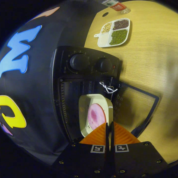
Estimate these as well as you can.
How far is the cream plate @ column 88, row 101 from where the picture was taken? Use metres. 0.220 m
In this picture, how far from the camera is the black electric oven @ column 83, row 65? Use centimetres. 14.7 cm
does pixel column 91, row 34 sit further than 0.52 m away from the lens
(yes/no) No
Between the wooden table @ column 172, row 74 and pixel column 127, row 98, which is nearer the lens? The wooden table @ column 172, row 74
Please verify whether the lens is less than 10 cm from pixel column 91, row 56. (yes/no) No
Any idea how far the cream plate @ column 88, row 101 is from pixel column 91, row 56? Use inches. 5.3 in
